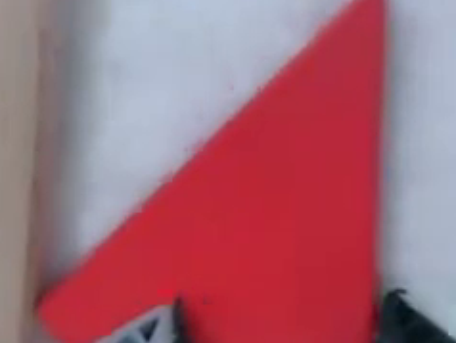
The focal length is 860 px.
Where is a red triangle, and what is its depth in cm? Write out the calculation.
Location: (261, 228)
Endpoints: (55, 287), (373, 301)
Apparent size = √((373 - 55)² + (301 - 287)²) = 318 px
Actual size ≈ 4.8 cm
Distance = focal length × actual size / apparent size = 860 × 4.8 / 318 = 13.0 cm
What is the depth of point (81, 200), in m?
0.127
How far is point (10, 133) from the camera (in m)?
0.121
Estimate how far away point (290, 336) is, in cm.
12.4
